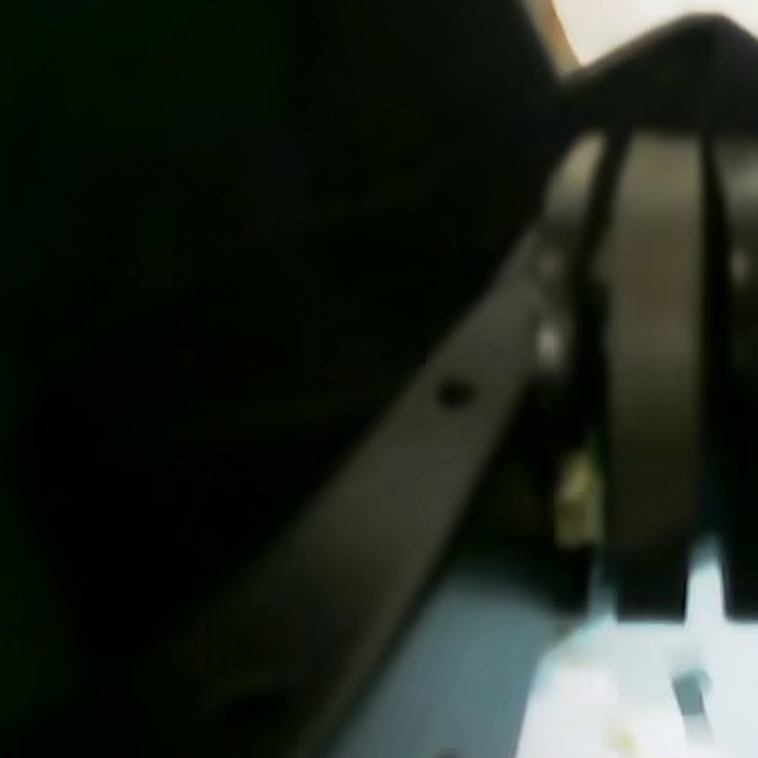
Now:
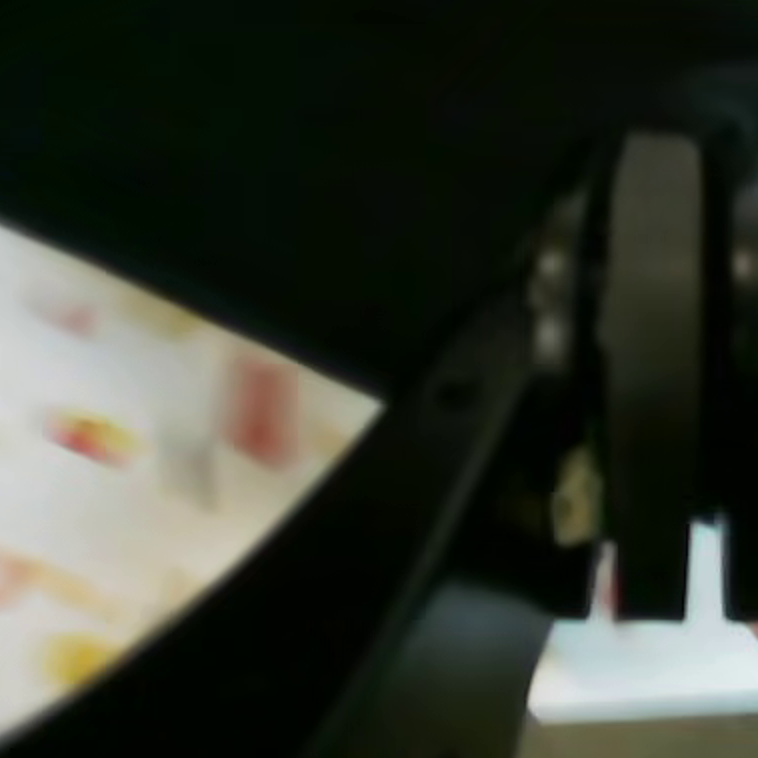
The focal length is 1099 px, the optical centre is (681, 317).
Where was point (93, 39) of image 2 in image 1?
hidden
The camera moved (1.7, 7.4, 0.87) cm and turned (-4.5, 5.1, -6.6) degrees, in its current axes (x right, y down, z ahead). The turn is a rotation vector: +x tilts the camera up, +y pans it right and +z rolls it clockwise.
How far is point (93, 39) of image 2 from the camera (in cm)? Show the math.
Same point in image 1: hidden, so can't triangulate
Depth ≈ 15.7 cm
